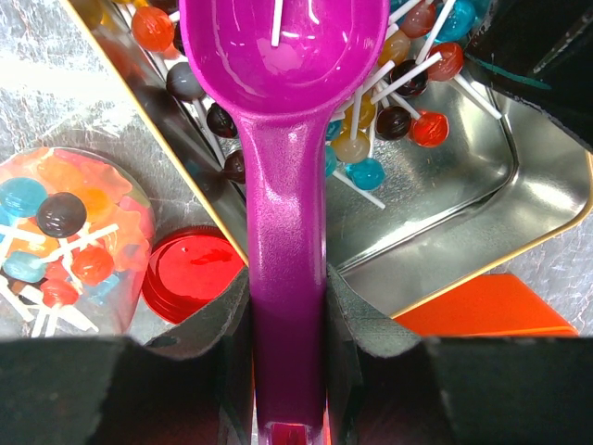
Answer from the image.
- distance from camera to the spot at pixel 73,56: 14.8 centimeters
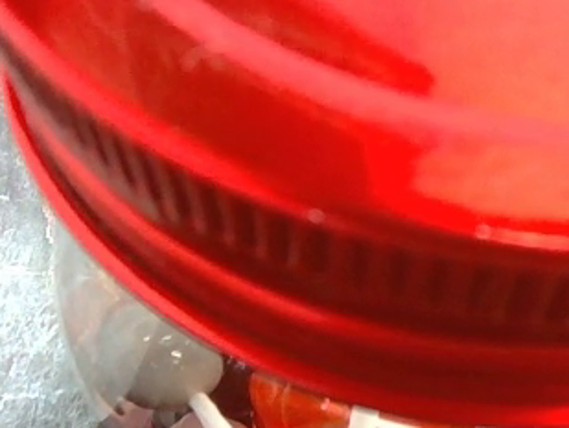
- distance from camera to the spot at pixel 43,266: 18.1 centimeters
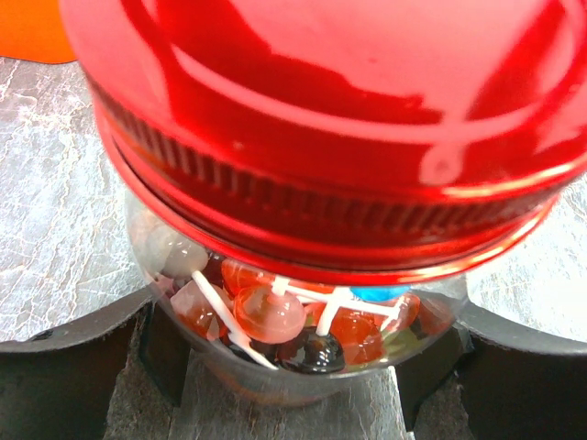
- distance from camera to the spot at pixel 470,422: 7.3 centimeters
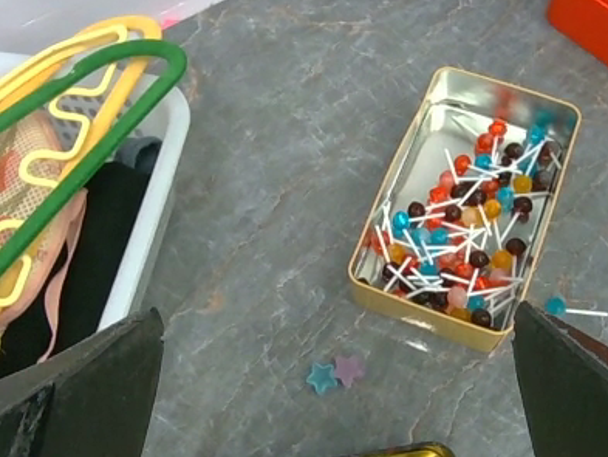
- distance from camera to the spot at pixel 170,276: 47.2 centimeters
